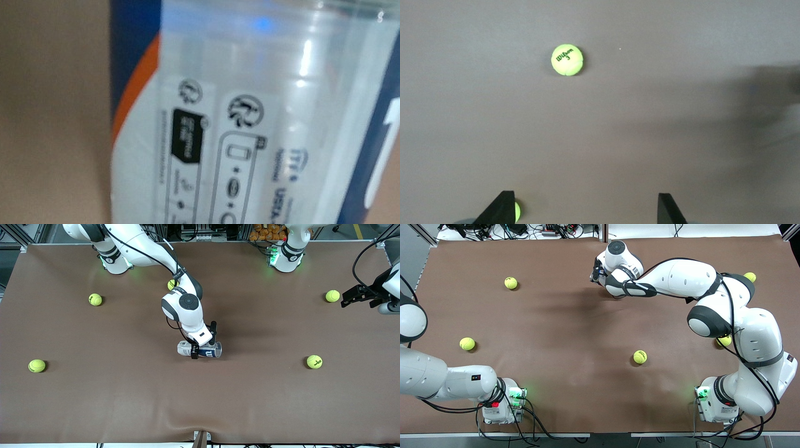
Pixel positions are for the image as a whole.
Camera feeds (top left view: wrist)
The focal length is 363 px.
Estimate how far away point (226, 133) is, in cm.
8.3
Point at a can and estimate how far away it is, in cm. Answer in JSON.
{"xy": [257, 164], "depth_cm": 8.6}
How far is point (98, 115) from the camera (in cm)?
21.4
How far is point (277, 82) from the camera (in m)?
0.081
